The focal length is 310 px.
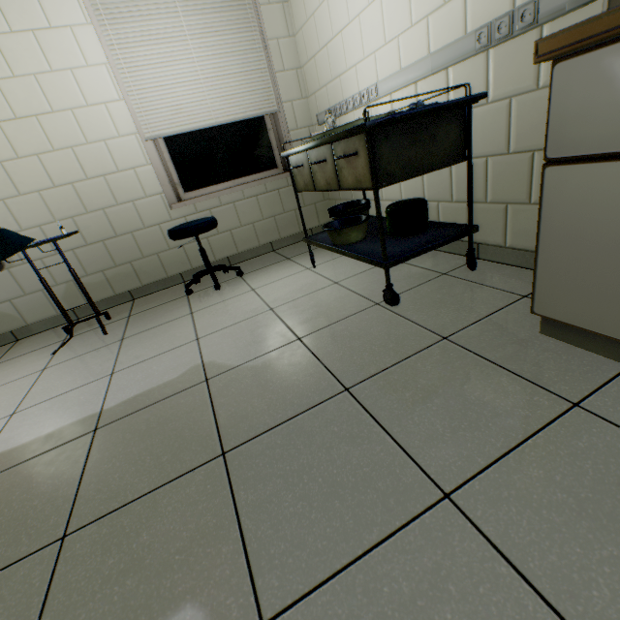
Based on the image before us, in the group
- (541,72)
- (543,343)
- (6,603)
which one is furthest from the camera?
(541,72)

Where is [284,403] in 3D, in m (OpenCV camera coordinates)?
(-0.10, 0.37, 1.23)

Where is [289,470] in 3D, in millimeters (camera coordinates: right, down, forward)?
(-64, 494, 955)

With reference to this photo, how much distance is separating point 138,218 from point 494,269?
295cm

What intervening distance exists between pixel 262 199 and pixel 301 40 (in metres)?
1.44

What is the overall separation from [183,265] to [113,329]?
3.21 feet

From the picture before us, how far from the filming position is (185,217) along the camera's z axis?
304 centimetres

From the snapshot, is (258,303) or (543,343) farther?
(258,303)

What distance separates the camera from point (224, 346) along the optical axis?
1768mm

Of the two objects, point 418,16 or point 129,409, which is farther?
point 418,16

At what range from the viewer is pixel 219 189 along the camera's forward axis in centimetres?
318

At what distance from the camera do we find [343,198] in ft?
10.7

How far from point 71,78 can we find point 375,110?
93.4 inches

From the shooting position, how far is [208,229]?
257 cm

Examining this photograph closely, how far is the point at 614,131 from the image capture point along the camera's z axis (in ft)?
2.58

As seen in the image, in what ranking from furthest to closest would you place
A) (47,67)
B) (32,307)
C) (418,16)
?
1. (32,307)
2. (47,67)
3. (418,16)

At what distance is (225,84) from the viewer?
279cm

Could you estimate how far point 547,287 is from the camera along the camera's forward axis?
43.0 inches

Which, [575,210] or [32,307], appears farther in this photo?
[32,307]

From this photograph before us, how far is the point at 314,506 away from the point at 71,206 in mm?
3091

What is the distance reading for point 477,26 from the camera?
59.2 inches

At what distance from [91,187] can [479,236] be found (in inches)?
122

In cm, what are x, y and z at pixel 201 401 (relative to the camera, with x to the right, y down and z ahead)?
(-48, 40, 136)
